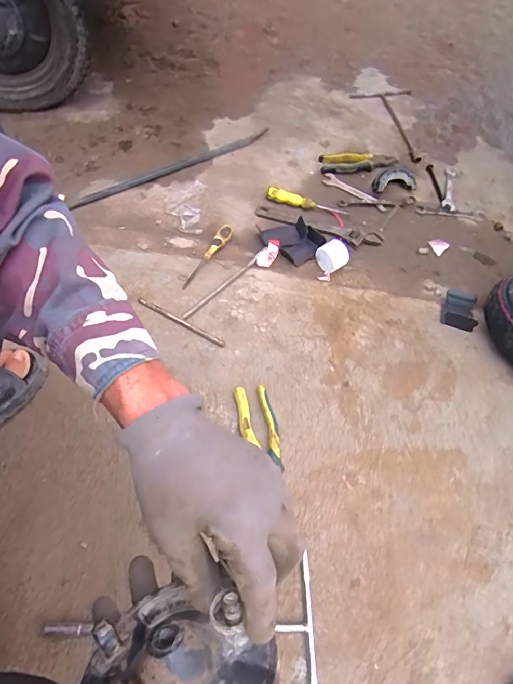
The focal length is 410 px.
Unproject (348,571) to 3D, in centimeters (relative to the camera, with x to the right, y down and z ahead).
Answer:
(11.2, 28.0, 48.6)

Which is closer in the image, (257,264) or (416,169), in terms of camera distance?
(257,264)

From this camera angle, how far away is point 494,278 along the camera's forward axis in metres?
0.87

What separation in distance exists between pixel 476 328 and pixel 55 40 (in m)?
1.09

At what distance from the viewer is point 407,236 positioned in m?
0.93

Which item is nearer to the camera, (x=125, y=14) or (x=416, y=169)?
(x=416, y=169)

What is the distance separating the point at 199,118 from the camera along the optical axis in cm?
107.3

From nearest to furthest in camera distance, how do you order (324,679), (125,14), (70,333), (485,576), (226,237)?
(70,333)
(324,679)
(485,576)
(226,237)
(125,14)

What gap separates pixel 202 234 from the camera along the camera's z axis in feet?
2.98

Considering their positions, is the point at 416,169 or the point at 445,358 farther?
the point at 416,169

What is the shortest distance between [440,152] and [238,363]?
0.84 m

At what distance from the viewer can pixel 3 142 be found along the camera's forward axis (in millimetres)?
326

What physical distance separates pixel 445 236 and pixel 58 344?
878 millimetres

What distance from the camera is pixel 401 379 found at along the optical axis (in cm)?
66.7

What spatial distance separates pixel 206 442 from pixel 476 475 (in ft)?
1.55

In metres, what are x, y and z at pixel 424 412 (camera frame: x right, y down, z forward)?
(0.263, 0.111, 0.634)

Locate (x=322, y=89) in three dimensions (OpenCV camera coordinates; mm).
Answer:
(182, -696, 1153)

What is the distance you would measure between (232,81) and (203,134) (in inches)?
8.20

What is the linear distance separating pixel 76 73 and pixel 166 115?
0.22m

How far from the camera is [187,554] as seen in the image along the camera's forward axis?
256mm

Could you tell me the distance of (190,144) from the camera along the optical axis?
1041 mm

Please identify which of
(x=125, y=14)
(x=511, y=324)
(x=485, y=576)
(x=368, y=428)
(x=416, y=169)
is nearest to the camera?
(x=485, y=576)

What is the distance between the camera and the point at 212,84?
1.13 meters
